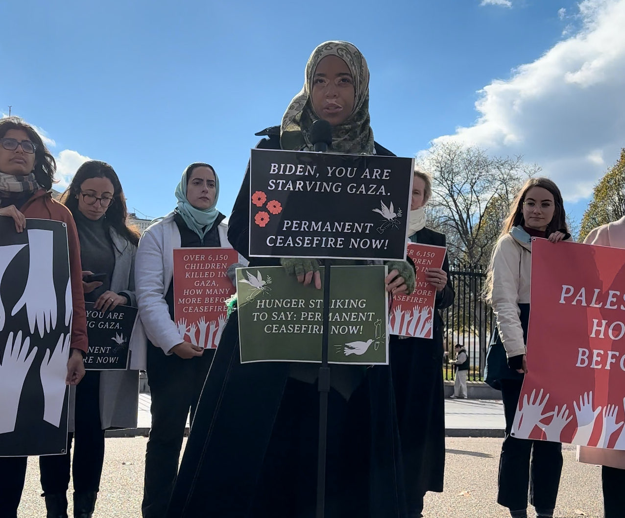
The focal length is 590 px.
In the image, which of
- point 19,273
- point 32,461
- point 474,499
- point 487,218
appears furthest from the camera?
point 487,218

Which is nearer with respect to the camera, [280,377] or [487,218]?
[280,377]

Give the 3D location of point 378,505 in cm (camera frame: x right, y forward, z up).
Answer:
(24, 211, -89)

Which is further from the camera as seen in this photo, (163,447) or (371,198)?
(163,447)

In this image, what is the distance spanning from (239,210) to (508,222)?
89.4 inches

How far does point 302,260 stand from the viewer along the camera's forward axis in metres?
2.15

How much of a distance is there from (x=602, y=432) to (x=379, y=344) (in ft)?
6.48

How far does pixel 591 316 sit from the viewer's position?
3533mm

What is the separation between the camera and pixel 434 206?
33125 mm

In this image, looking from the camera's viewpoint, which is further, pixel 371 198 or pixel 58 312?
pixel 58 312

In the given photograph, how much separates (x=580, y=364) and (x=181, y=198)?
109 inches

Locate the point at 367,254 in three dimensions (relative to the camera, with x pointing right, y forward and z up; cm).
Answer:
(20, 212, 2)

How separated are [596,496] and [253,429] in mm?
4040

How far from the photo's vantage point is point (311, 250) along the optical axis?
2.07 metres

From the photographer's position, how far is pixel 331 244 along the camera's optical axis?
6.84 feet

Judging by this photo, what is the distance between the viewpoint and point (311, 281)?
2.17m

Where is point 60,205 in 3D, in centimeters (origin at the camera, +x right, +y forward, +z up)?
(-134, 311, 28)

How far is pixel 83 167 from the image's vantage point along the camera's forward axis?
151 inches

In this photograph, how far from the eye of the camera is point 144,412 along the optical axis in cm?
1096

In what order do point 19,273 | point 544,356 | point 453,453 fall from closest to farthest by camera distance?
1. point 19,273
2. point 544,356
3. point 453,453

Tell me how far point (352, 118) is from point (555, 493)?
2617 mm

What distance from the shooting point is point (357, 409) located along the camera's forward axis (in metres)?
2.19

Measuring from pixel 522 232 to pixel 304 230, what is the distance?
212 cm
